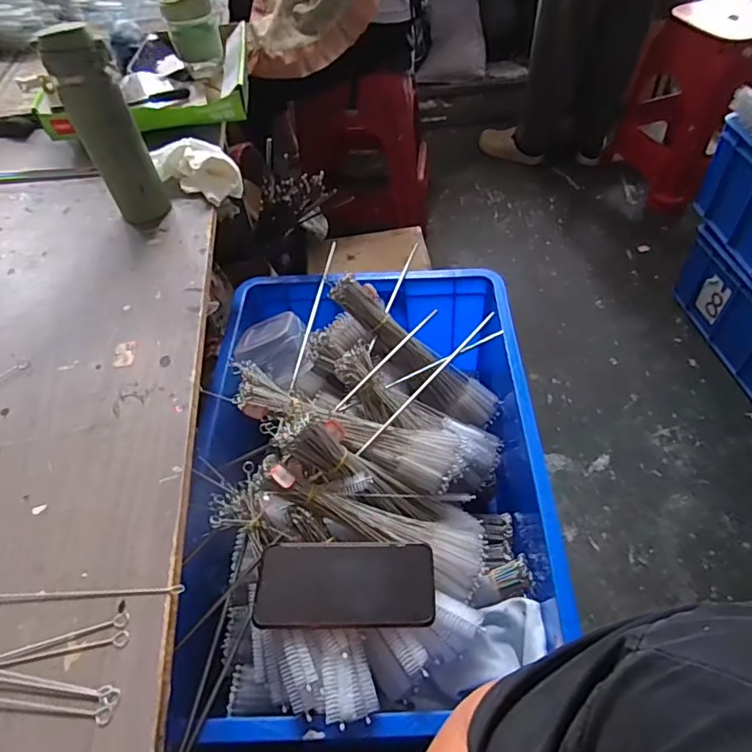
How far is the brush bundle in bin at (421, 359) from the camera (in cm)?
78.2
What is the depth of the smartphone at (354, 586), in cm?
51.1
